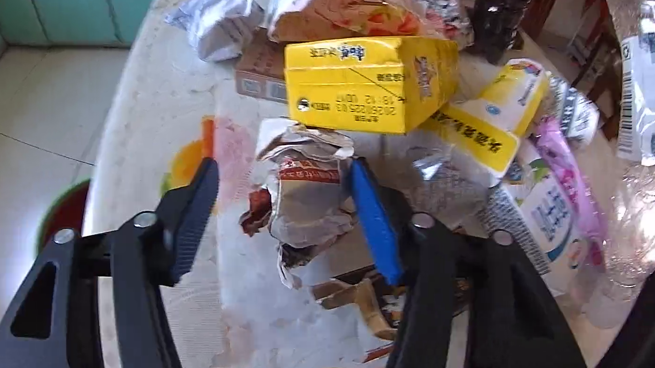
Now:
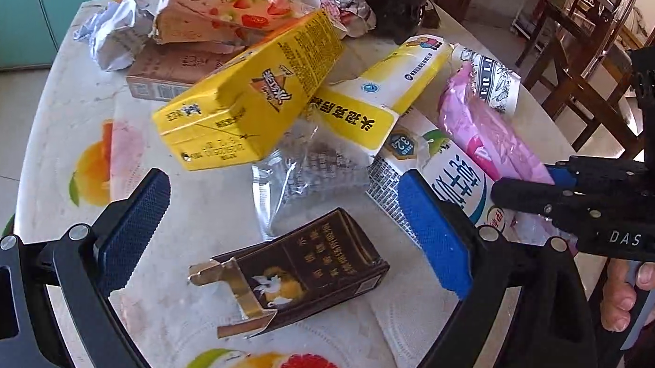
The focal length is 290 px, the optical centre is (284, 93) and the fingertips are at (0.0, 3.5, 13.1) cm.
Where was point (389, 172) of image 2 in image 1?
[499, 196]
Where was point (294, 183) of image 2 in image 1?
[430, 195]
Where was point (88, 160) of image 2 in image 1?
[185, 160]
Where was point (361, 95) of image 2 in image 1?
[487, 116]
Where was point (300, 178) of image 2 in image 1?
[435, 192]
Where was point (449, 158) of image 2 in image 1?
[548, 188]
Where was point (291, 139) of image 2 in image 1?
[426, 152]
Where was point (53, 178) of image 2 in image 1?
[139, 175]
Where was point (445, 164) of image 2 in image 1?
[544, 194]
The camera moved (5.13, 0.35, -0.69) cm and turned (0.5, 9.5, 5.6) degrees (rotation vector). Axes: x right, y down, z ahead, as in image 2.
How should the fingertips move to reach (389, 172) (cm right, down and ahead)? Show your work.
Match in image 1: (499, 196)
Lens distortion: too large to triangulate
Depth ≈ 14.7 cm
Right of the camera ≈ 5.7 cm
Down from the camera ≈ 4.3 cm
From the fingertips = (right, down, depth) − fingertips = (5.7, 4.3, 14.7) − (0.0, 3.5, 13.1) = (5.7, 0.8, 1.6) cm
Would closing now pinch that exact spot? no
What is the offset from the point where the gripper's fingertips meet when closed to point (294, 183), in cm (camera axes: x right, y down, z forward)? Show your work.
Match in image 1: (430, 195)
Lens distortion: too large to triangulate
Depth ≈ 14.4 cm
Right of the camera = (x − centre x) × depth ÷ focal length = (294 − 284) × 14.4 ÷ 290 = 0.5 cm
Down from the camera = (y − centre y) × depth ÷ focal length = (183 − 93) × 14.4 ÷ 290 = 4.5 cm
From the fingertips = (right, down, depth) − fingertips = (0.5, 4.5, 14.4) − (0.0, 3.5, 13.1) = (0.5, 1.0, 1.3) cm
Would closing now pinch that exact spot? maybe
